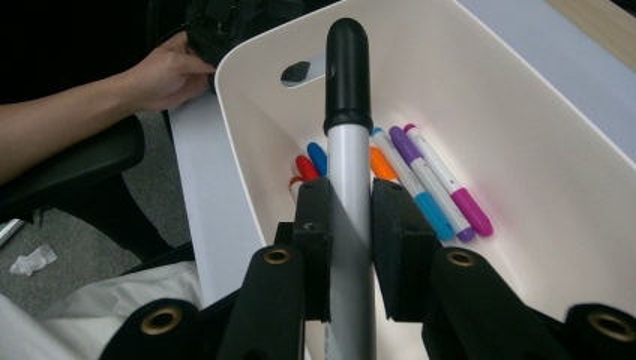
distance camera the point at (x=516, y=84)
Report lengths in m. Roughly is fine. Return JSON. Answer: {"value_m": 0.21}
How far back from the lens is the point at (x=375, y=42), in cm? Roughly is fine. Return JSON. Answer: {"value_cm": 29}
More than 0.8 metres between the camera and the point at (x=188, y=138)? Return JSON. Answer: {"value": false}
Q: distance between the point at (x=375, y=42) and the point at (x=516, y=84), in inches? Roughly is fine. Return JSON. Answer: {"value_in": 5}
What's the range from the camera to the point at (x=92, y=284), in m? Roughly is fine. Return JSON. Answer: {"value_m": 0.44}
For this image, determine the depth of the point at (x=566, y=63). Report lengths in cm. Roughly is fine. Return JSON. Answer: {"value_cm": 37}
